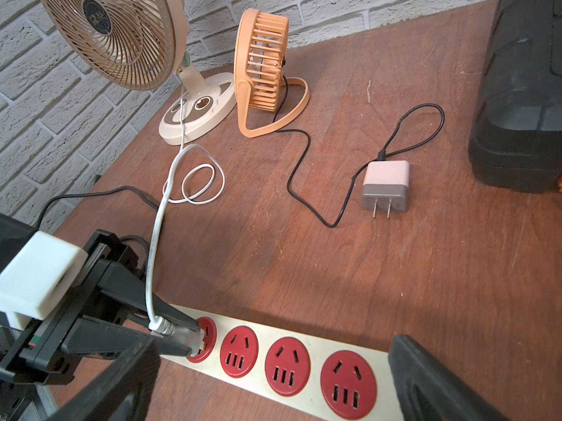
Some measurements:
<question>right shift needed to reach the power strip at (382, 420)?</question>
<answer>Yes</answer>
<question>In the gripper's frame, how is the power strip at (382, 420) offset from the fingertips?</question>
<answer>Right by 6.3 cm; down by 8.1 cm; forward by 1.6 cm</answer>
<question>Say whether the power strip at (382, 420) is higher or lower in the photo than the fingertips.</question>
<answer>Lower</answer>
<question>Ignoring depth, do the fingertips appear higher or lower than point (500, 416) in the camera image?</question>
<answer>Higher</answer>
